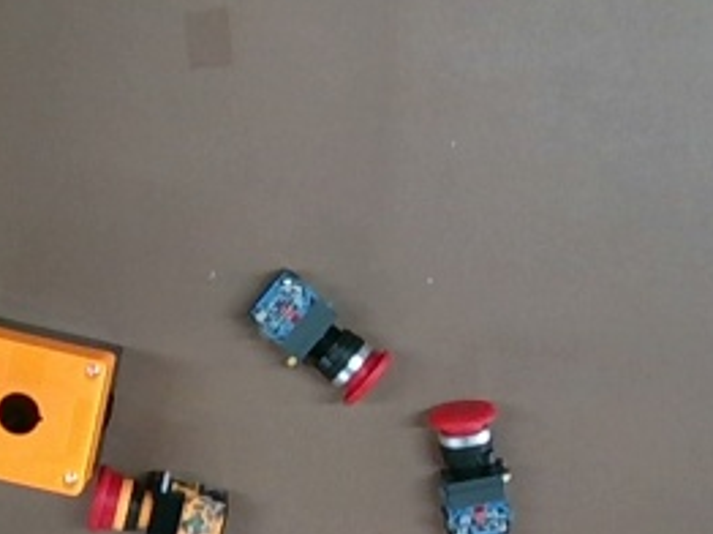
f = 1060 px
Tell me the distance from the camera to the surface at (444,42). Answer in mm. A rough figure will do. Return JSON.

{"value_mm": 583}

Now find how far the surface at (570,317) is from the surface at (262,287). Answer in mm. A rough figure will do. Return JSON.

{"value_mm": 173}

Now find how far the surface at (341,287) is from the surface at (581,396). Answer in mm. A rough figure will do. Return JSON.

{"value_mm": 150}

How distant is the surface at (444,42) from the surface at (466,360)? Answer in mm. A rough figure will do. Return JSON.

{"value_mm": 173}

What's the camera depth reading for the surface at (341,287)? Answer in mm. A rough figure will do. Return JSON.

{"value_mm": 587}

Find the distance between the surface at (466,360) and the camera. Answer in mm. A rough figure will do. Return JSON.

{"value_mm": 596}

